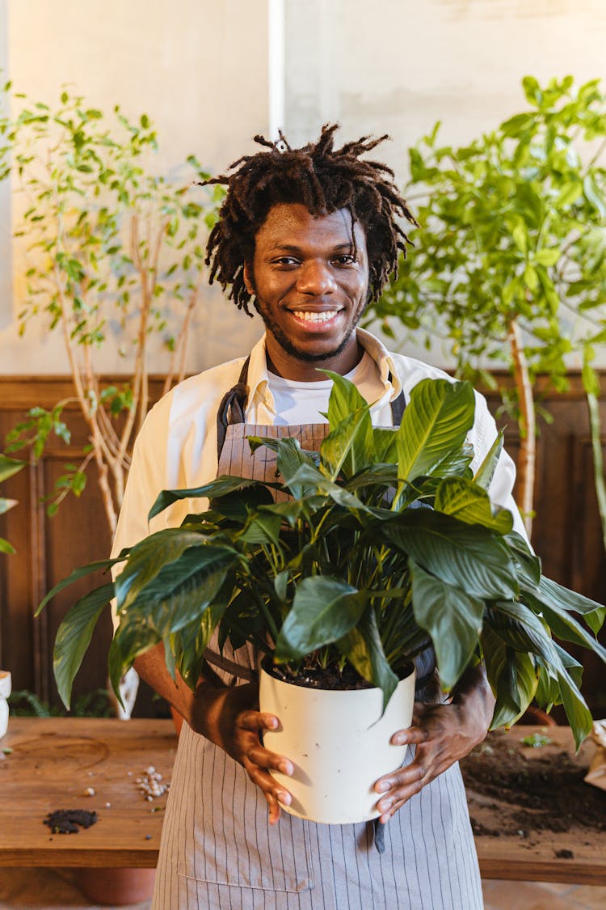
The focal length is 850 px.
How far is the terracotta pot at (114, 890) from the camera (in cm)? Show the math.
Edge pixels: (77, 886), (153, 886)
Actual size ≈ 19.3 cm
Size in the image = 153 - 77 = 76 px
Distance from the camera = focal length · actual size / size in the image = 850 · 19.3 / 76 = 215.9 cm
